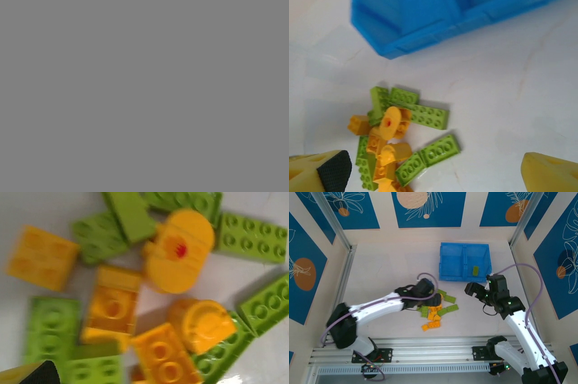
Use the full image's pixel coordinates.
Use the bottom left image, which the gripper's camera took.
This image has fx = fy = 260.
**how far the orange two-stud brick at (167, 360) from gripper fingers
Use centimetres. Answer in JSON.**
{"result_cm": 9}

